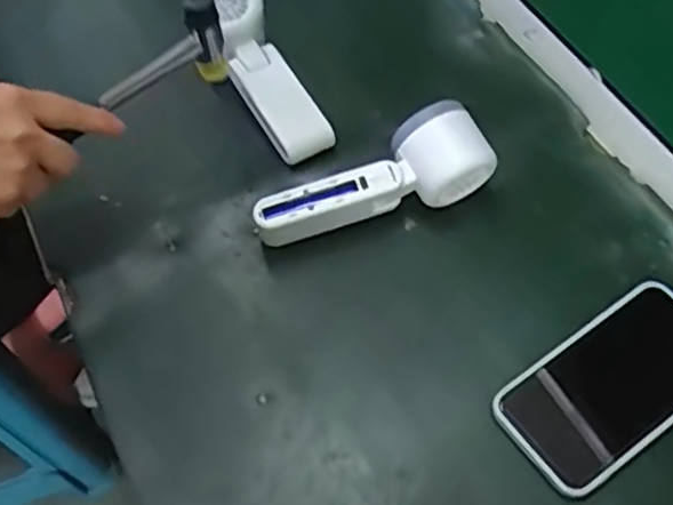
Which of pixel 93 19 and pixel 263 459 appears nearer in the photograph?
pixel 263 459

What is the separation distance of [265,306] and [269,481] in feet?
0.39

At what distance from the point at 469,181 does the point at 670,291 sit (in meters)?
0.15

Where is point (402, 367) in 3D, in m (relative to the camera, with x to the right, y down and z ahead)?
(0.042, 0.073, 0.466)

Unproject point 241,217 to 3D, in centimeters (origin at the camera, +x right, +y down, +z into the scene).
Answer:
(-6.8, -2.5, 52.8)

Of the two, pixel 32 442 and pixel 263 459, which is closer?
pixel 263 459

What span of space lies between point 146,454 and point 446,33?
0.40 m

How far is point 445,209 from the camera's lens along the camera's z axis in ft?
1.73

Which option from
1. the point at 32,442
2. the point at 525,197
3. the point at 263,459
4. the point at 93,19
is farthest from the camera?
the point at 32,442

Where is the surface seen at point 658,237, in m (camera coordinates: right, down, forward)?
(0.222, -0.011, 0.512)

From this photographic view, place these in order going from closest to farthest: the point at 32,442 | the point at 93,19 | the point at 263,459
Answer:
the point at 263,459 → the point at 93,19 → the point at 32,442

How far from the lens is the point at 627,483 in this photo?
43.0 centimetres

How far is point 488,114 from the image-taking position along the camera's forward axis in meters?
0.58

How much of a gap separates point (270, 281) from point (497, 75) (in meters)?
0.26

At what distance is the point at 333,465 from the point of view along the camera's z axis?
42.8cm

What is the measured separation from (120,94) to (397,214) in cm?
20.8

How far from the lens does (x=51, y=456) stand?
1.03 metres

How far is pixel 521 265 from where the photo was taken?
0.50 metres

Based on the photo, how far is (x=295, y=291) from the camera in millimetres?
505

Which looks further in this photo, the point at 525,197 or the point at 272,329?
the point at 525,197

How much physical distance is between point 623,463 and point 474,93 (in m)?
0.30

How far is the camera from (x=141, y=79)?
49.8cm

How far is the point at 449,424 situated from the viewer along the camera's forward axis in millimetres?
443
